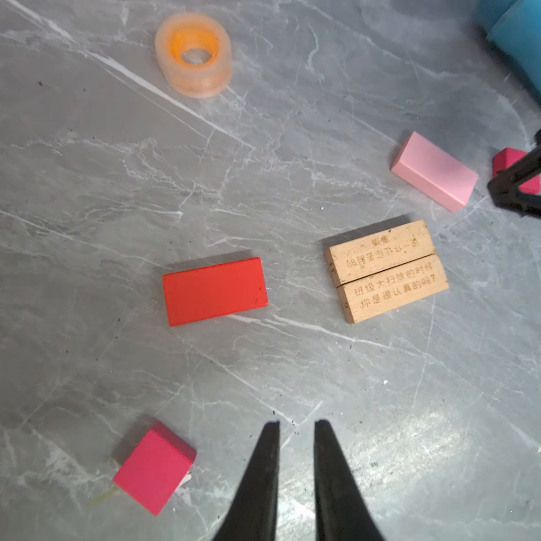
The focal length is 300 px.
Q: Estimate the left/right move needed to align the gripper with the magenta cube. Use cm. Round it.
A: 8 left
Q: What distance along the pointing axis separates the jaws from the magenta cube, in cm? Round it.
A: 4
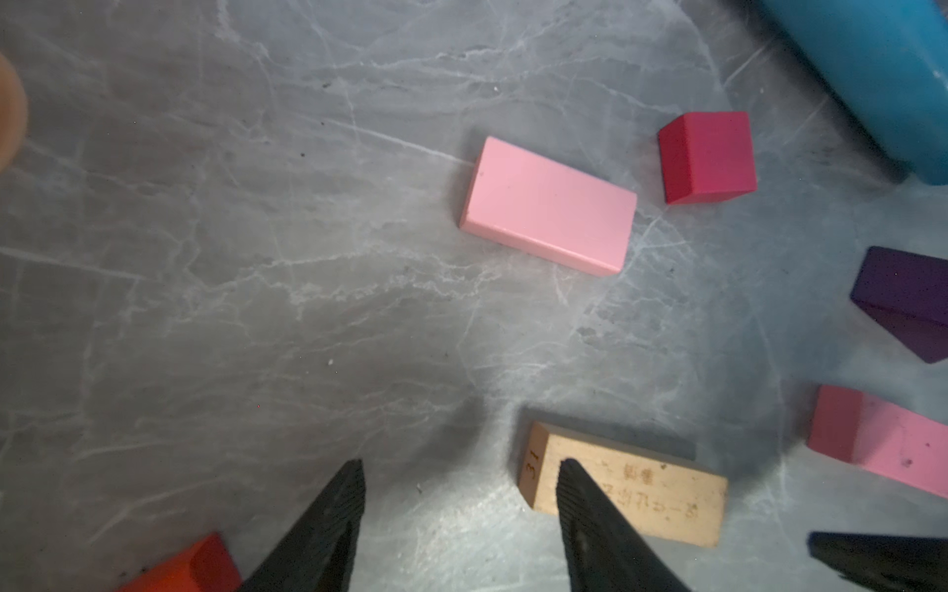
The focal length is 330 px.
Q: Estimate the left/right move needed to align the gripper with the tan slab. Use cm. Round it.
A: 6 right
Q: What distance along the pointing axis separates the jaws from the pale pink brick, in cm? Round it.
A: 6
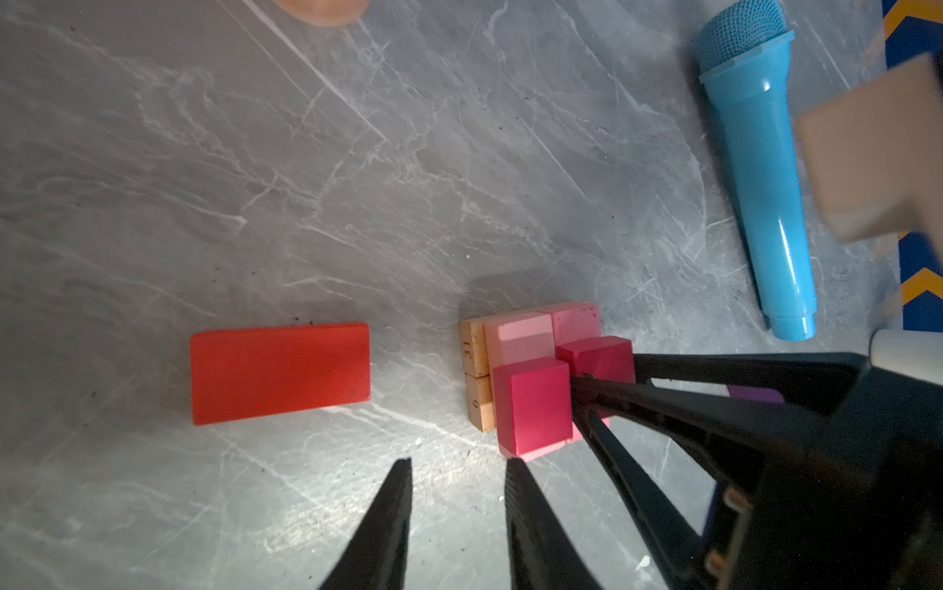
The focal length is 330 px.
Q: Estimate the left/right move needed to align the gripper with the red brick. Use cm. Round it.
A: 7 left
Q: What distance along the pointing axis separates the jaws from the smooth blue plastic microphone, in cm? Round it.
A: 18
